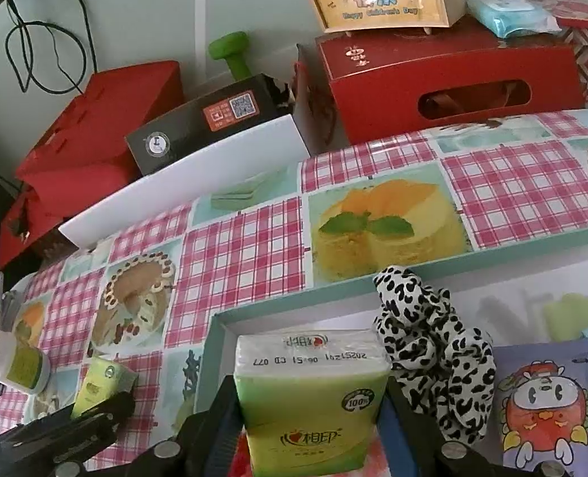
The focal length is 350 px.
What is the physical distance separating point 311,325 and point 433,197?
13.4 centimetres

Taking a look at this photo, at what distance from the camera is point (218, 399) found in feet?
0.305

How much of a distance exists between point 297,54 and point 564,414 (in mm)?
633

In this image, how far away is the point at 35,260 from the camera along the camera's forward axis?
68.2cm

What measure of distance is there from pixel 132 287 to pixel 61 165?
239 mm

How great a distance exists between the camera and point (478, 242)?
8.31 inches

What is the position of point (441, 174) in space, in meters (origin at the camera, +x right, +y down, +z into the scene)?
(0.117, -0.055, 0.259)

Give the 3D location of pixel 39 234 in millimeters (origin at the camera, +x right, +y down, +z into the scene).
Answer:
(-456, -27, 502)

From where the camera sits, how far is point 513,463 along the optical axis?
3.97 inches

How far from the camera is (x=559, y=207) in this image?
0.656 feet

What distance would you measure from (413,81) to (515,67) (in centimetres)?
13.5

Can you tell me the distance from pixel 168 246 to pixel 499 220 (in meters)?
0.298

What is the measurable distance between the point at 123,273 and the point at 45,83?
565mm

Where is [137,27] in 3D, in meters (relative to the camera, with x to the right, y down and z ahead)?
(-0.293, -0.415, 0.521)

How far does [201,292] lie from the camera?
279 mm

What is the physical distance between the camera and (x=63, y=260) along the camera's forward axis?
1.448 ft

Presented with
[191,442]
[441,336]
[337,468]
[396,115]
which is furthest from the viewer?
[396,115]

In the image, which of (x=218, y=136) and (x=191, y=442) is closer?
(x=191, y=442)

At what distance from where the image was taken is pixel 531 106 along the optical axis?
1.085ft

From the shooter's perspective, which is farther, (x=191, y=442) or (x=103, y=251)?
(x=103, y=251)

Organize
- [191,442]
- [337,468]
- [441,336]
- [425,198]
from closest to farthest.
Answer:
[191,442]
[337,468]
[441,336]
[425,198]

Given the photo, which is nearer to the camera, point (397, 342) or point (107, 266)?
point (397, 342)

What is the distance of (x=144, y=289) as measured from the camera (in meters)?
0.313
